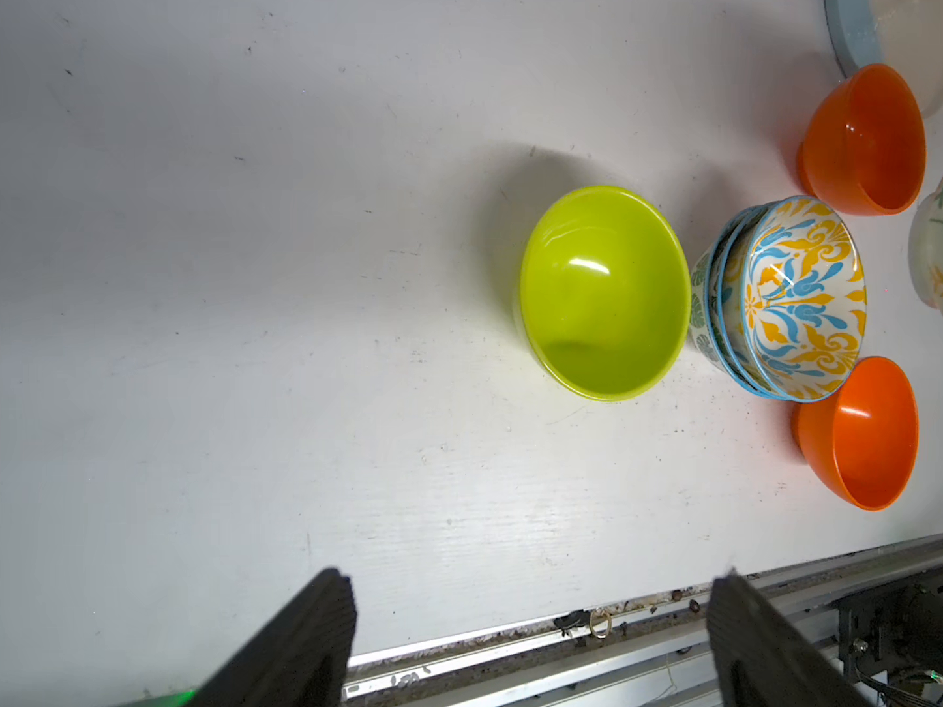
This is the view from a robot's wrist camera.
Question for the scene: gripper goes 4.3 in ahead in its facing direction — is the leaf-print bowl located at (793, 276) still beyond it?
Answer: yes
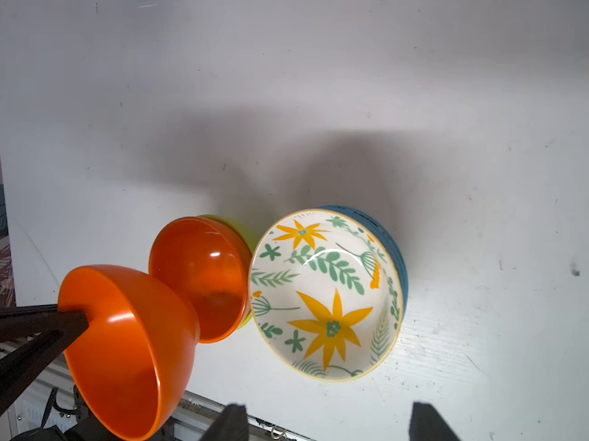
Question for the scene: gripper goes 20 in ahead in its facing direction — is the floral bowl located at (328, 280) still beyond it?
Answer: no
